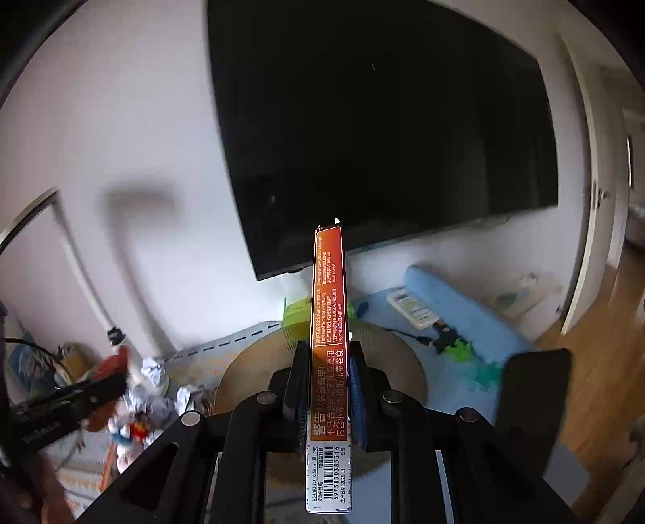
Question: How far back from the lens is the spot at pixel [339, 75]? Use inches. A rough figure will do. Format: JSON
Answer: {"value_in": 11}

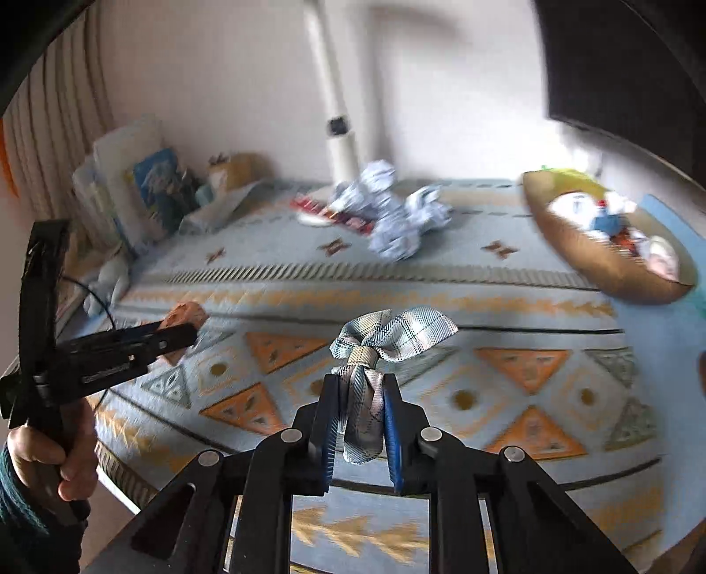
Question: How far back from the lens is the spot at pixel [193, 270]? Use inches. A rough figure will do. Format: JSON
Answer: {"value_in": 14}

